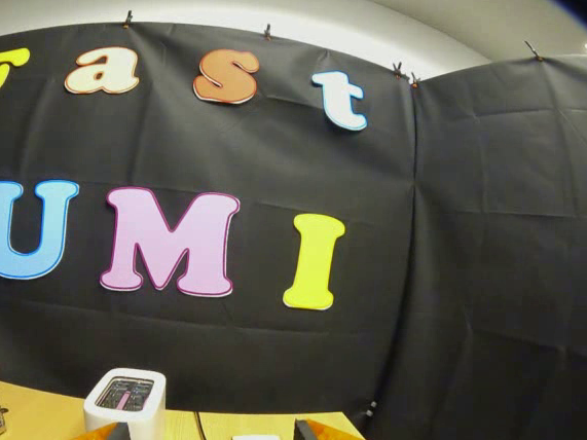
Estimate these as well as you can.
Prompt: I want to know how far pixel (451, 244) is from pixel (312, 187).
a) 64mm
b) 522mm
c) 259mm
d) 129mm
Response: b)

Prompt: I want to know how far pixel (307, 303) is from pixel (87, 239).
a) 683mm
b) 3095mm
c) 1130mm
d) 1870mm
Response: a)

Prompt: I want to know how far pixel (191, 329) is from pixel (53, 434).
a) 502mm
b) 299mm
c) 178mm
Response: a)

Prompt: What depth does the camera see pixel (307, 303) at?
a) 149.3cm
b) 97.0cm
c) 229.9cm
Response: b)

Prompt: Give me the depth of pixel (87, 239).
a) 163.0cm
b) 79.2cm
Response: b)

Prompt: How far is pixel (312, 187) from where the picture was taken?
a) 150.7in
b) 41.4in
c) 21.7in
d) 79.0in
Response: b)

